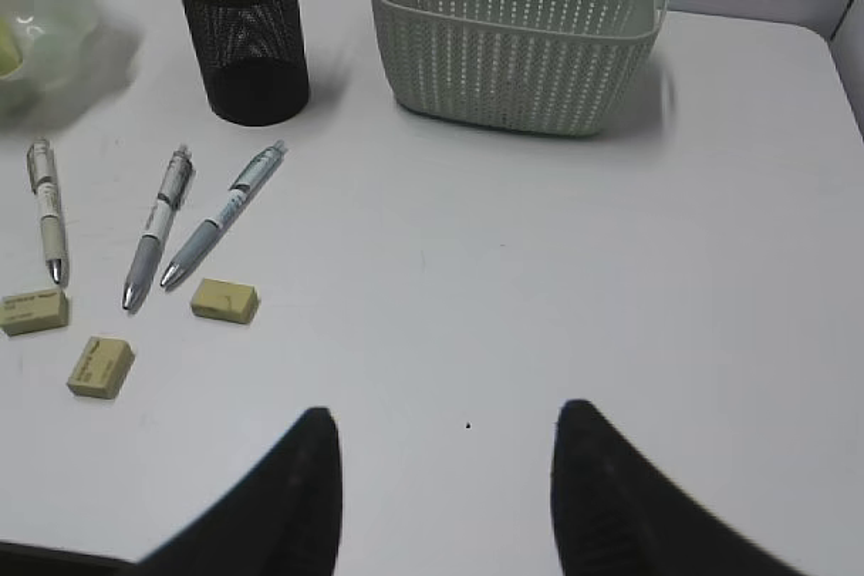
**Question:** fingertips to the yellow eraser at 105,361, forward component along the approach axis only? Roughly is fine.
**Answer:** Approx. 23 centimeters

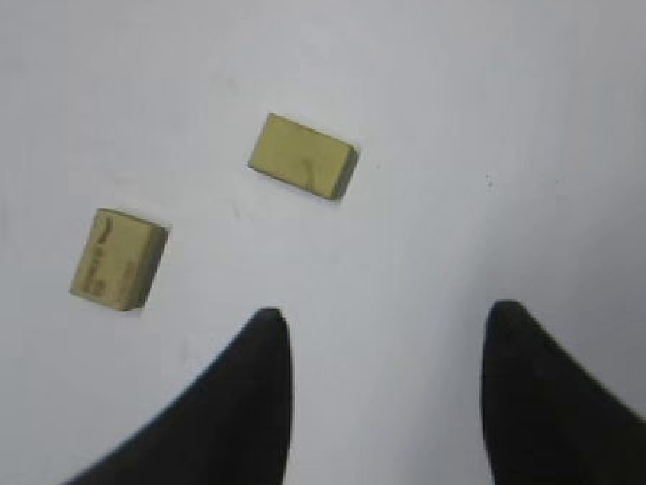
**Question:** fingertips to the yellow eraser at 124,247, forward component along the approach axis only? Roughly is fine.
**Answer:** Approx. 13 centimeters

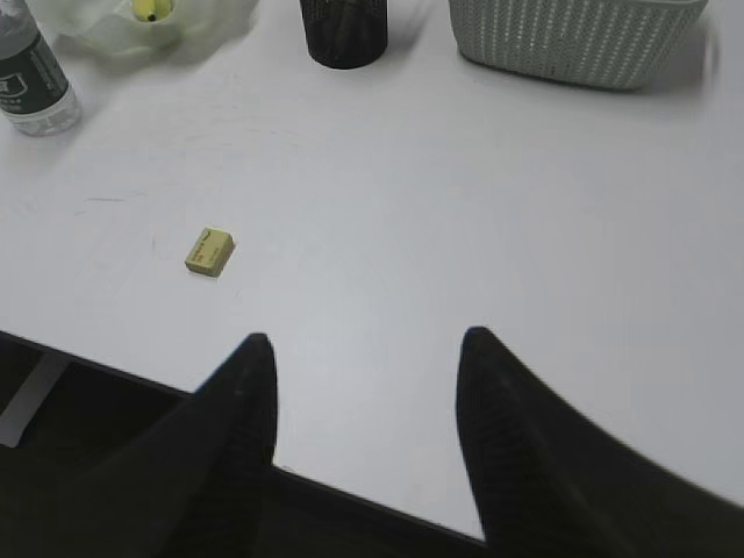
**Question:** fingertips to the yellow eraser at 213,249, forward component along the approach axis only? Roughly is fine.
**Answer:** Approx. 26 centimeters

